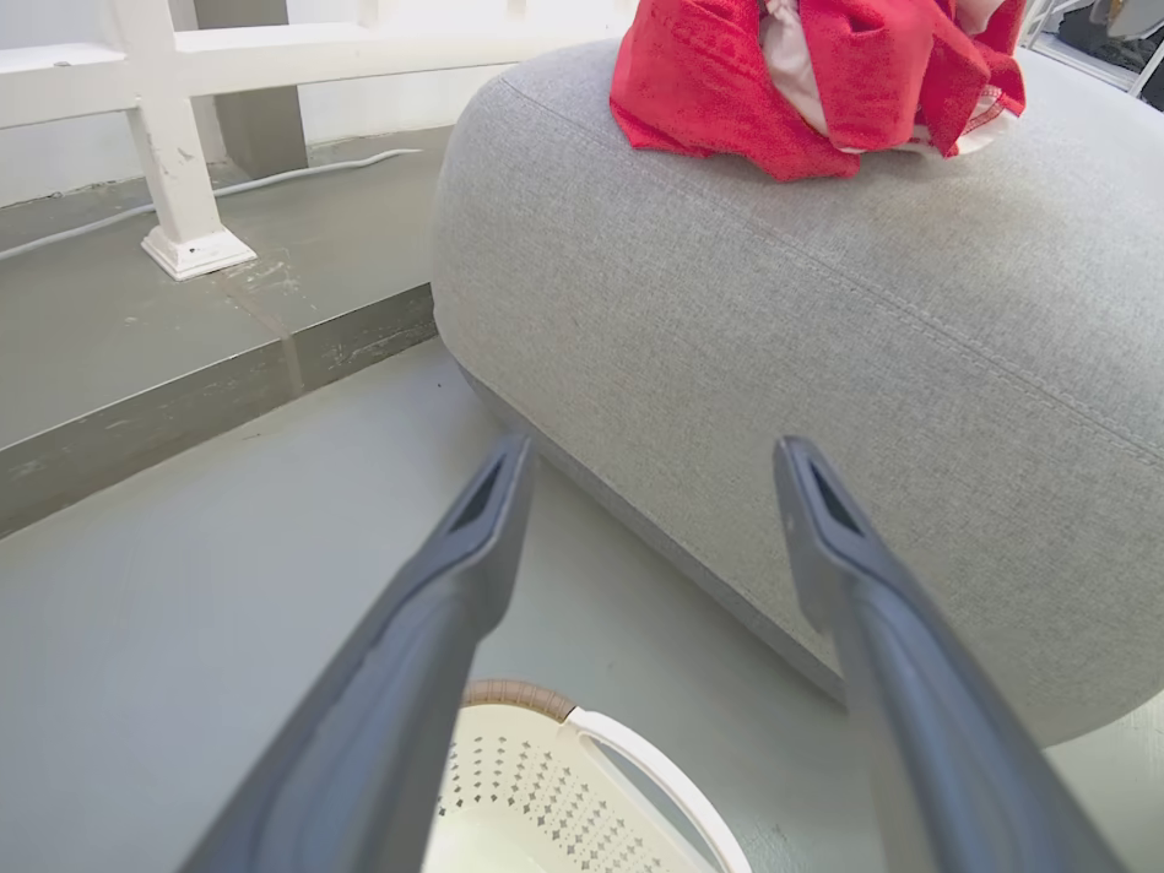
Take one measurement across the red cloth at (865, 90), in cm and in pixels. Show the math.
True span ~ 22.9 cm
Opposite edges: (611, 90), (1023, 90)
Span in pixels = 1023 - 611 = 412 px
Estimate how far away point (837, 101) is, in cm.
27.1
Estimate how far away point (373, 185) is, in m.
0.735
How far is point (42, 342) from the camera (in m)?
0.453
